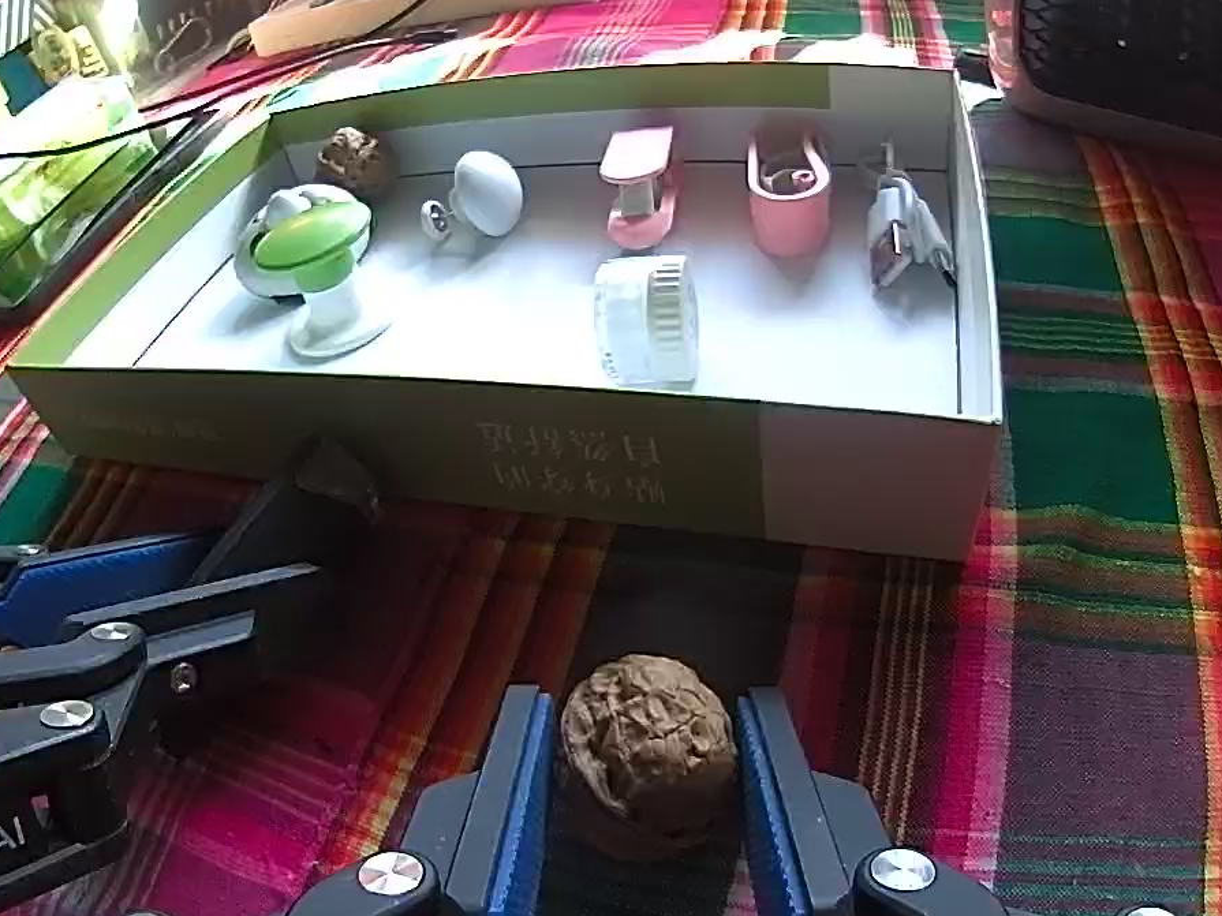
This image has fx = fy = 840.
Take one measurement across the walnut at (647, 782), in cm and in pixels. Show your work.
Actual size ≈ 2.9 cm
Edge pixels: (647, 655), (647, 859)
Apparent size = 859 - 655 = 204 px
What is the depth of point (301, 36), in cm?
45.7
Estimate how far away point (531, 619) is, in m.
0.152
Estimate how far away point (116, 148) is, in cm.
36.6
